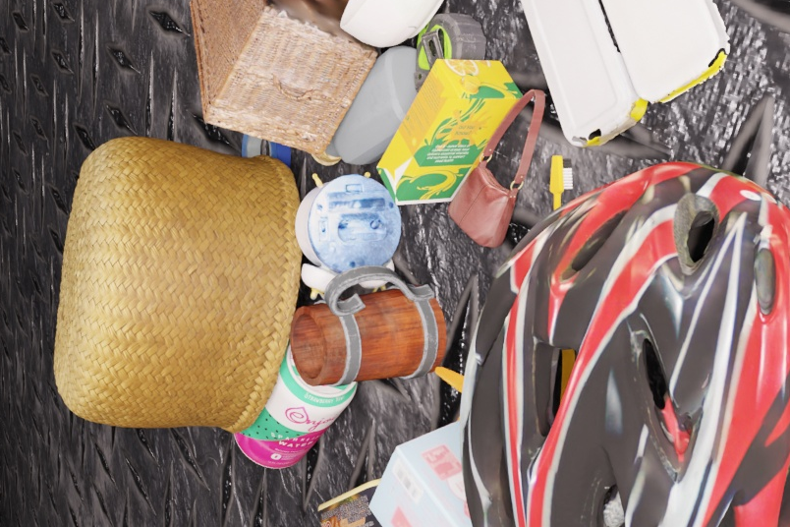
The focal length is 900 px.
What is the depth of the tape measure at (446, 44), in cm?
69.8
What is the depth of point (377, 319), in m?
0.711
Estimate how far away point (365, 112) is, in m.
0.773
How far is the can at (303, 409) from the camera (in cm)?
91.5
